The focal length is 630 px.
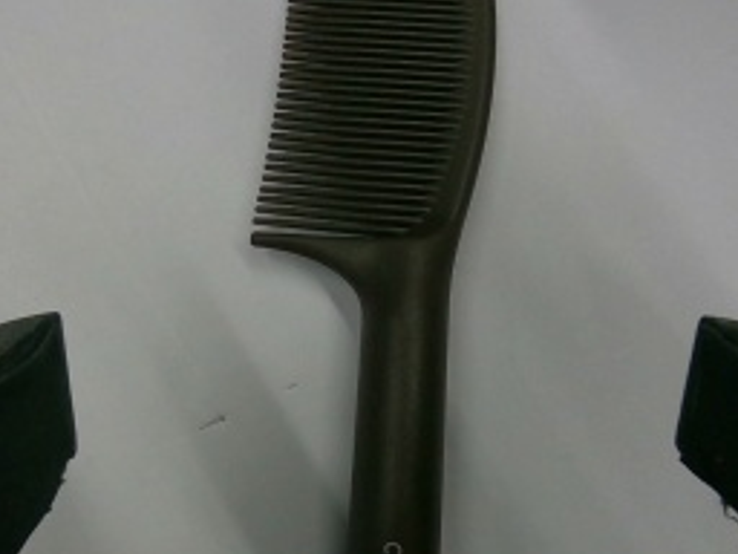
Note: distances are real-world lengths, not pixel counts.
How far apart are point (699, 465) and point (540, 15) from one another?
12.1cm

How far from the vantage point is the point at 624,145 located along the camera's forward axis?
0.163m

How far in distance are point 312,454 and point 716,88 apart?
138 millimetres

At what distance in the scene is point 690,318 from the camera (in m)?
0.156

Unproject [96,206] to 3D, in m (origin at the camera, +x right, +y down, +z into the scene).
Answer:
(-0.064, -0.017, 0.144)

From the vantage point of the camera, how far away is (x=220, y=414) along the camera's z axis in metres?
0.138

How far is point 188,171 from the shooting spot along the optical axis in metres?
0.148

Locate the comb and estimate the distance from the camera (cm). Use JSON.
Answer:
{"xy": [402, 298], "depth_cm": 13.4}

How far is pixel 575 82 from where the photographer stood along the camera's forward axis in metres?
0.165

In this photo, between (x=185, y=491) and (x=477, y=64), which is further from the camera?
(x=477, y=64)

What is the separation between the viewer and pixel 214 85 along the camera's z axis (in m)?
0.153

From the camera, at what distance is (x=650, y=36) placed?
170 millimetres

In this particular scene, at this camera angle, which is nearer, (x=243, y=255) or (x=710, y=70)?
(x=243, y=255)

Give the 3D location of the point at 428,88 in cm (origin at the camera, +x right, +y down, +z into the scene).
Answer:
(1.4, -4.6, 15.5)

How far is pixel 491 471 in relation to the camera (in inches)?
5.63

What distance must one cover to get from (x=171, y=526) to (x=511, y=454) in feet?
0.255

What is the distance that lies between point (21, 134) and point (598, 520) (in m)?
0.162
